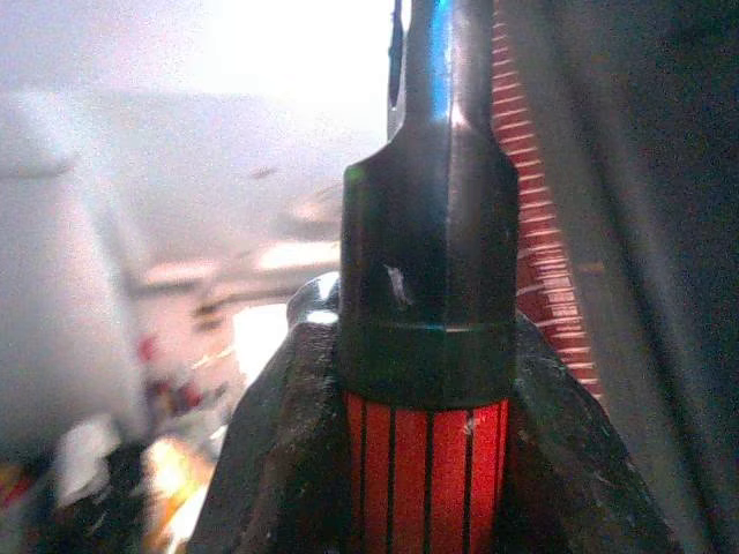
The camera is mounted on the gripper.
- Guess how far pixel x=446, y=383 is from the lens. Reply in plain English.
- It's about 2.4 in away.
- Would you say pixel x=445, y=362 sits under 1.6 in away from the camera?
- no
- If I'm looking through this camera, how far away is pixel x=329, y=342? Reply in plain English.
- The depth is 2.7 in.
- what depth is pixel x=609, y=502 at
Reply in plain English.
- Pixel x=609, y=502 sits about 2.1 in away.
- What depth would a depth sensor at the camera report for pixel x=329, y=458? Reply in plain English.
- It's 2.2 in away.
